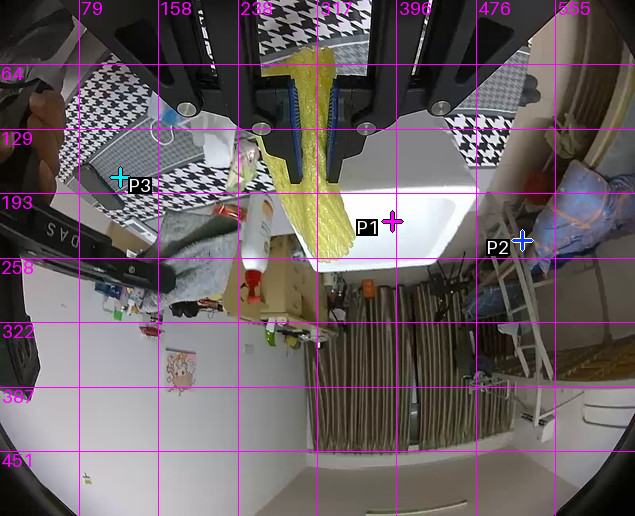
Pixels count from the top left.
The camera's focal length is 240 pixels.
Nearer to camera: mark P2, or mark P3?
Mark P3

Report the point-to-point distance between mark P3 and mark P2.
224.4cm

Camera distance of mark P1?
34.5cm

